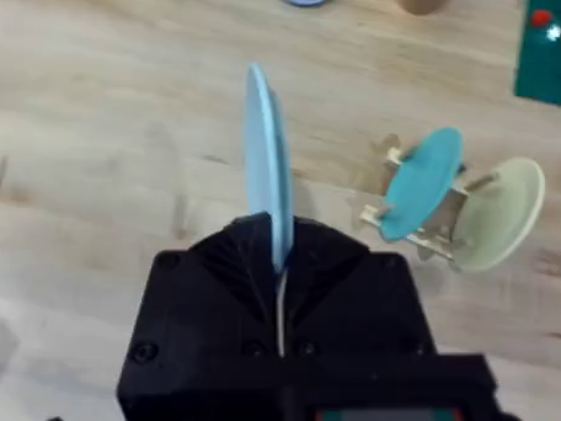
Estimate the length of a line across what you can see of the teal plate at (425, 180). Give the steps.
Physical span ≈ 11.4 cm
Edges: (392, 239), (448, 127)
Span in pixels = √((448 - 392)² + (239 - 127)²) = 125 px
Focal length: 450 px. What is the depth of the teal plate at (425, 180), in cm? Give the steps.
Distance = focal length × physical span / span in pixels = 450 × 11.4 / 125 = 41.0 cm
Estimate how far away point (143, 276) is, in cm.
45.3
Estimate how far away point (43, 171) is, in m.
0.471
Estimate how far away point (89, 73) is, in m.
0.495
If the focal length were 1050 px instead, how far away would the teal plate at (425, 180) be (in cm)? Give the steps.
Distance = focal length × physical span / span in pixels = 1050 × 11.4 / 125 = 95.8 cm
